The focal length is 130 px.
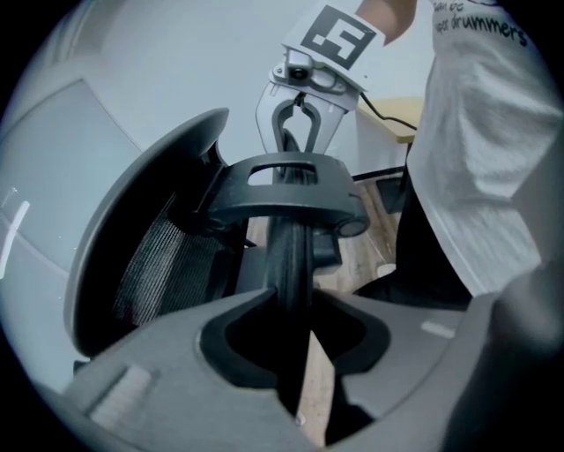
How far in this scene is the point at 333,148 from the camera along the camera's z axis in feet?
3.214

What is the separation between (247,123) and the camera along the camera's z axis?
32.23 inches

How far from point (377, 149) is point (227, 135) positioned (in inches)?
48.90

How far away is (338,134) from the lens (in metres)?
0.876

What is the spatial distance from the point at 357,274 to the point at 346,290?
0.429 ft

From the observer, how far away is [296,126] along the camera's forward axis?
2.833 ft

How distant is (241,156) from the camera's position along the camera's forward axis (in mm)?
1032

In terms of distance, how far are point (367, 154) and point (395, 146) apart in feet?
0.900

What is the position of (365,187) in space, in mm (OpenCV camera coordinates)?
(764, -361, 1127)

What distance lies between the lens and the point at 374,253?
0.830m

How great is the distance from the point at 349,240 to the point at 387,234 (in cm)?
29.4

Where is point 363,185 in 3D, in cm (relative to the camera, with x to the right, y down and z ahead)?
(75.8, -38.3, 114.4)

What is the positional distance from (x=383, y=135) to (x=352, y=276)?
1.133 meters

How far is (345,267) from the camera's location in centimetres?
87.6

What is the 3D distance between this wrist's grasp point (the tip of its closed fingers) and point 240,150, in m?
1.178

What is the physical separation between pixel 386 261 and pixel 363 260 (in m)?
0.161

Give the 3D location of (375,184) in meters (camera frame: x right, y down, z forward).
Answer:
(0.856, -0.383, 1.081)

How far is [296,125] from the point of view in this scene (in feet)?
2.819

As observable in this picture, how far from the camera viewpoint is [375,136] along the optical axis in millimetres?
827
